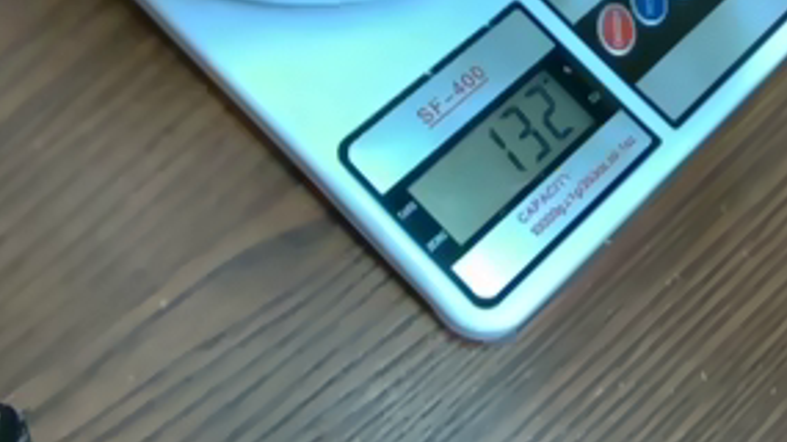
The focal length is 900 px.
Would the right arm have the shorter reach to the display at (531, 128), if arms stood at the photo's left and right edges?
yes
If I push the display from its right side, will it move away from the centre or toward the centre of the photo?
toward the centre
